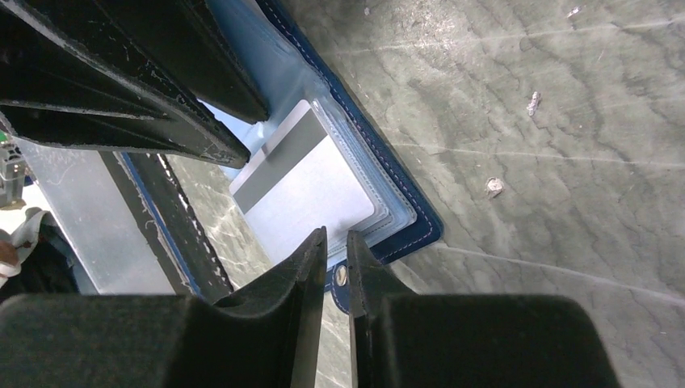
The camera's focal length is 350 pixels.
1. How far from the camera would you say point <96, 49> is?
9.6 cm
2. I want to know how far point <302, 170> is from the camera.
15.5 cm
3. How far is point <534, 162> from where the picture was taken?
10.8 cm
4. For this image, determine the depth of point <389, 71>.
12.6 cm
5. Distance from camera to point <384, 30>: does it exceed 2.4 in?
Yes
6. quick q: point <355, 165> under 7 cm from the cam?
No
